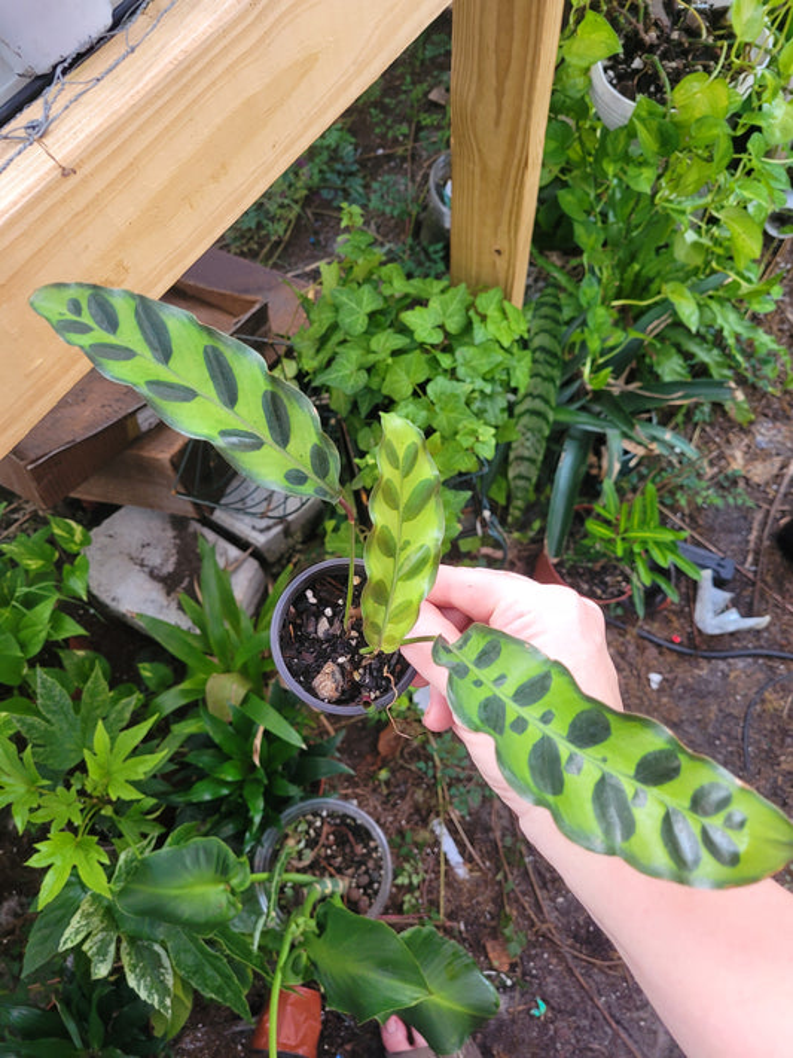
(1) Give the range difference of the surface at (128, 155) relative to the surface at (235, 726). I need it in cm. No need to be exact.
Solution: -47 centimetres
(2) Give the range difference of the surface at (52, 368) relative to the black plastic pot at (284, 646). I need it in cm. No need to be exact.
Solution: -19 centimetres
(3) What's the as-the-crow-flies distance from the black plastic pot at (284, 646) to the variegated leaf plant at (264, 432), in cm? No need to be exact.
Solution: 20 centimetres
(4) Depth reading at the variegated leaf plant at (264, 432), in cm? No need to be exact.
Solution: 55 centimetres
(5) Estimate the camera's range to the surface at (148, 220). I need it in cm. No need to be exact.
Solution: 51 centimetres
